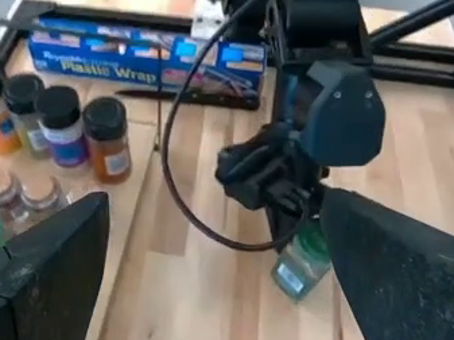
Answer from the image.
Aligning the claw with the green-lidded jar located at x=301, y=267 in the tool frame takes 116 mm right and 215 mm down.
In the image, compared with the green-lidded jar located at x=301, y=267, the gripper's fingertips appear higher.
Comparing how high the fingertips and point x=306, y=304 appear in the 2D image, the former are higher.
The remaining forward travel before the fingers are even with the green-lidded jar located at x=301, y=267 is 259 mm.
